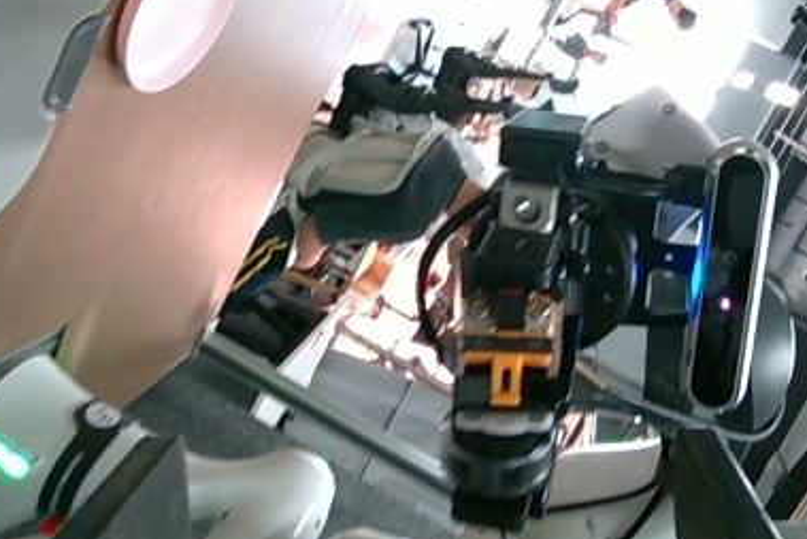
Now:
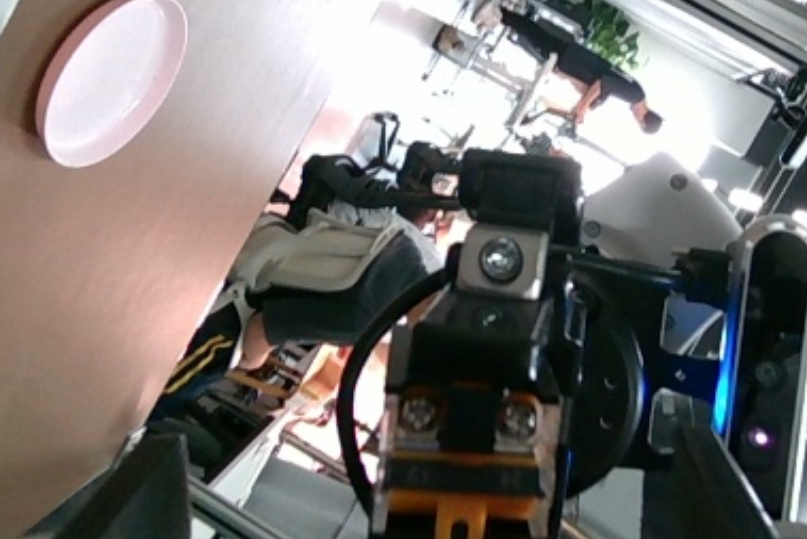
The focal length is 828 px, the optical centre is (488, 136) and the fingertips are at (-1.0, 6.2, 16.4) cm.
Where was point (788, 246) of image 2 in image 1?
[746, 166]
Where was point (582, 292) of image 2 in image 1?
[589, 208]
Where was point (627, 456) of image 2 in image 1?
[626, 318]
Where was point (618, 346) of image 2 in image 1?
[617, 243]
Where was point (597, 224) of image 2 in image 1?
[605, 144]
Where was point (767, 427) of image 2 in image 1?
[730, 297]
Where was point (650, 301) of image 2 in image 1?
[643, 207]
